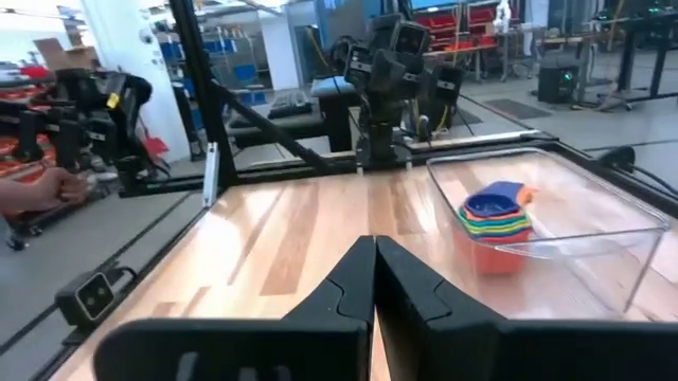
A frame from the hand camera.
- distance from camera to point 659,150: 266.8 cm.
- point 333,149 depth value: 115.9 cm.
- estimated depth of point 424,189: 64.4 cm.
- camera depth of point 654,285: 34.7 cm.
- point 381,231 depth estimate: 52.3 cm.
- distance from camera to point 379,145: 75.9 cm.
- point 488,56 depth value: 443.8 cm.
